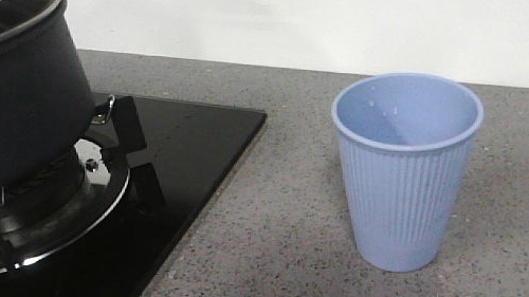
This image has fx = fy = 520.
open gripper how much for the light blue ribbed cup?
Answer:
7.0 cm
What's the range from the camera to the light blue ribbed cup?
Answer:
32.6 cm
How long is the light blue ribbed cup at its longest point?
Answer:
11.7 cm
